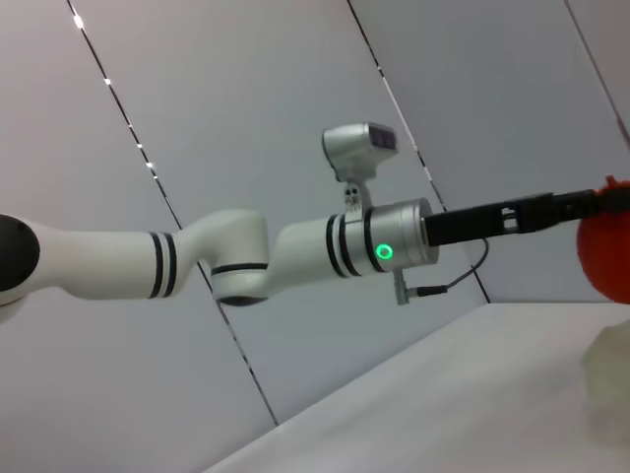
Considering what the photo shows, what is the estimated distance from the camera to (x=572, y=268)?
77.7cm

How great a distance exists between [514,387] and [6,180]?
68.6 centimetres

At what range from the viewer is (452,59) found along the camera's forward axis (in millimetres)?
790

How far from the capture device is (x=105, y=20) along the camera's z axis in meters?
0.847

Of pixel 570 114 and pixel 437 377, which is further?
pixel 437 377

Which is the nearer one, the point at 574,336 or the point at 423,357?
the point at 574,336

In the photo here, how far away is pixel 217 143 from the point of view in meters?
0.886

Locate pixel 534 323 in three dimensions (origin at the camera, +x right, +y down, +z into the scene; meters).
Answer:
(0.283, 0.114, 0.801)

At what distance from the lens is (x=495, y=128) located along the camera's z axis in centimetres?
77.9

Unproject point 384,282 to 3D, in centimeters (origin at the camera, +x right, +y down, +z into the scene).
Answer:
(10.0, 7.1, 95.6)

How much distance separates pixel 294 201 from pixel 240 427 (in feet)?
1.134

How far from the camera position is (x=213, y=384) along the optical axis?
874mm

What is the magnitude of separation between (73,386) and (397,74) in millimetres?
650

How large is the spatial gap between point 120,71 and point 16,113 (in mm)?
149

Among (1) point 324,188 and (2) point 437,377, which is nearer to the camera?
(2) point 437,377

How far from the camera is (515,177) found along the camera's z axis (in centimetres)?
79.1

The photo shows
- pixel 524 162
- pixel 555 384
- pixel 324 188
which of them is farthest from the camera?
pixel 324 188

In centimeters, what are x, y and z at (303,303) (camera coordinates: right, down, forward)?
(-2.8, 10.0, 91.8)

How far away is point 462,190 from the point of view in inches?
35.99

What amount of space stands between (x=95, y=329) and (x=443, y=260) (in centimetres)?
54.3

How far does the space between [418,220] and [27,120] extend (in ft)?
1.923

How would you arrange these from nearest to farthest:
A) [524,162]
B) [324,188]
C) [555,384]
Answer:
[555,384]
[524,162]
[324,188]

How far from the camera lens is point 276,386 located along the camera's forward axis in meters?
0.905
